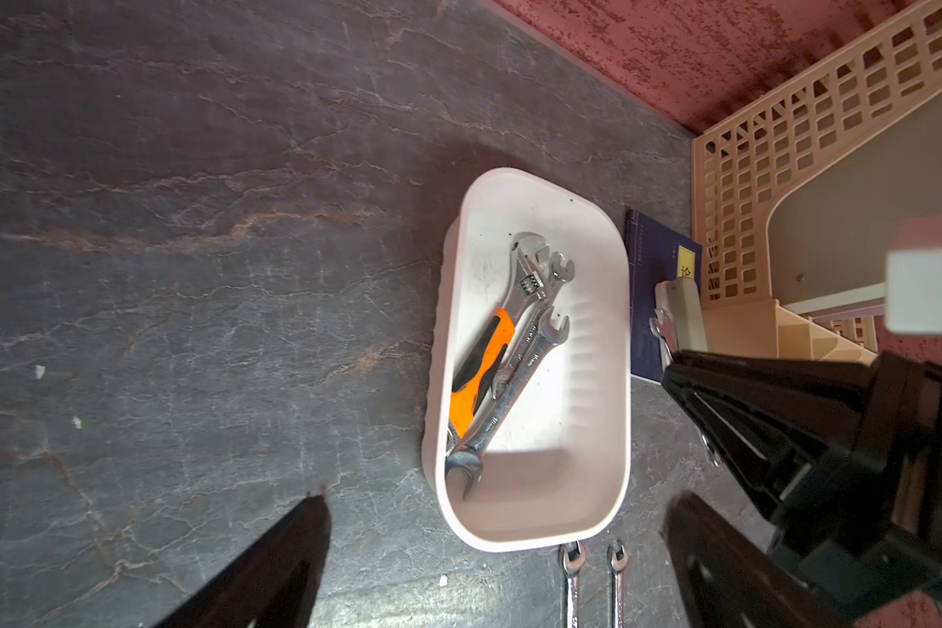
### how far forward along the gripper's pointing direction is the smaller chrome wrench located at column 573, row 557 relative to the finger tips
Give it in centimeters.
Approx. 13 centimeters.

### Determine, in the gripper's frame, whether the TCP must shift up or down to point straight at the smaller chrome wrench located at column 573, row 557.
For pointing at the smaller chrome wrench located at column 573, row 557, the required vertical shift in the end effector's frame is down.

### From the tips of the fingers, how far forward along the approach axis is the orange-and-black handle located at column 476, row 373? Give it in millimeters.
About 170 millimeters along the axis.

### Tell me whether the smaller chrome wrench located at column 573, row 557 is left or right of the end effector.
Going by the photo, right.

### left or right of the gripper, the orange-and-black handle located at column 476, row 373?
Confirmed: left.

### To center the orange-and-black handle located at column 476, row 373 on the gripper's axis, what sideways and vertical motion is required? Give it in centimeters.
Go 2 centimeters to the left and 8 centimeters down.

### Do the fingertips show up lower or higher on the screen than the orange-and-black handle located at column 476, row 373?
In the frame, the fingertips appear lower than the orange-and-black handle located at column 476, row 373.

